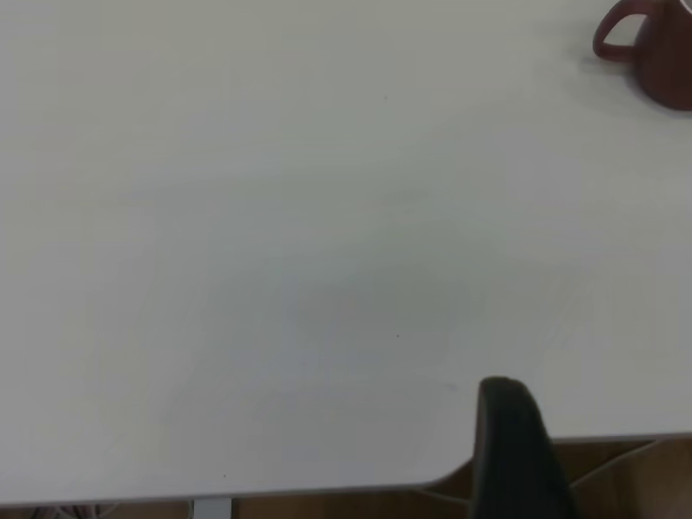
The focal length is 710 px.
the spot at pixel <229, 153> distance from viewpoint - 55.5 cm
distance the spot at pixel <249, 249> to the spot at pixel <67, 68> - 22.7 cm
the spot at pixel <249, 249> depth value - 51.9 cm
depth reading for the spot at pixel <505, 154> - 55.0 cm
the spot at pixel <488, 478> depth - 9.0 cm
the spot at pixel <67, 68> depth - 59.2 cm
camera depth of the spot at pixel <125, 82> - 58.5 cm
